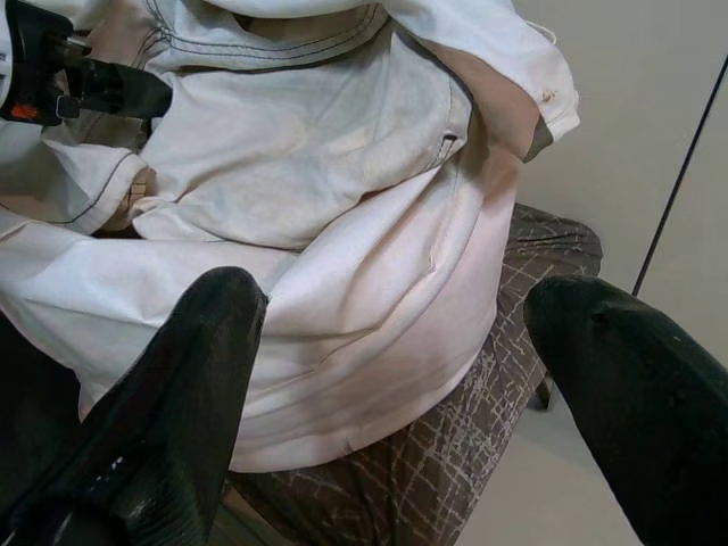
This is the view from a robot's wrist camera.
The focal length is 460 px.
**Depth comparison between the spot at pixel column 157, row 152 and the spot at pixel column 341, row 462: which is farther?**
spot at pixel column 341, row 462

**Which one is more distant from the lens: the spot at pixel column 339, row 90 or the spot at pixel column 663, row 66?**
spot at pixel column 663, row 66

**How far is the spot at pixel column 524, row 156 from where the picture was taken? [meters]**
0.242

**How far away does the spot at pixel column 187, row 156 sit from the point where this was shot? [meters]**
0.300

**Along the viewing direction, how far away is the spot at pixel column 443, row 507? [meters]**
0.354

